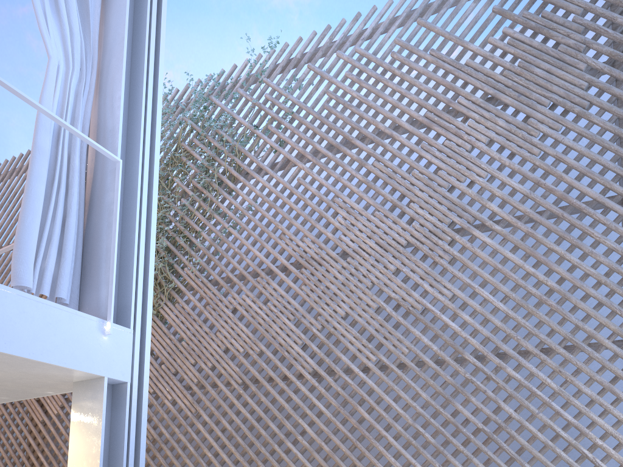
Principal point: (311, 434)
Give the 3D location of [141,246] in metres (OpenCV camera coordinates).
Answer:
(-0.54, -0.59, 1.58)

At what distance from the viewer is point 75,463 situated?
1.46m

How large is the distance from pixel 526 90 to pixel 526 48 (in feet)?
0.86

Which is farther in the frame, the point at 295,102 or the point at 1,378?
the point at 295,102

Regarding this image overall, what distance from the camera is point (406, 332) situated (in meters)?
3.00

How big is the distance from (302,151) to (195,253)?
3.37 ft

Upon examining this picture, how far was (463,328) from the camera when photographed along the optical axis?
2869mm

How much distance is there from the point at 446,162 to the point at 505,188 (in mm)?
1226

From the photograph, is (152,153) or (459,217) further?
(459,217)

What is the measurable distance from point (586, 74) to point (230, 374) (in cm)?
267

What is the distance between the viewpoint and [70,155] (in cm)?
152

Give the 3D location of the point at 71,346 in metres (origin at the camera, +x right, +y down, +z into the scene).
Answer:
(-0.65, -0.24, 1.35)

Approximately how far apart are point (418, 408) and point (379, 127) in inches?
72.3

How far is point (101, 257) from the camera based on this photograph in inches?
59.2

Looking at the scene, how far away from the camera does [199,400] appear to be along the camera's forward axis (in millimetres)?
3599

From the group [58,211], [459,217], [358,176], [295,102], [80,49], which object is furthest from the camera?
[295,102]

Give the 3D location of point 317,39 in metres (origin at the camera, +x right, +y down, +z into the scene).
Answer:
(0.04, -2.78, 3.52)

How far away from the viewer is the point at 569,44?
274 centimetres

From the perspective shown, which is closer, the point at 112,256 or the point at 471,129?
the point at 112,256

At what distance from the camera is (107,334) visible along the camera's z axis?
1438mm

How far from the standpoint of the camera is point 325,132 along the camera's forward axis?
134 inches

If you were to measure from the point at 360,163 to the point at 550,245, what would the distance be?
132 centimetres

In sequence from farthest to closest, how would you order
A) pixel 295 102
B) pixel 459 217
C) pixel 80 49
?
1. pixel 295 102
2. pixel 459 217
3. pixel 80 49
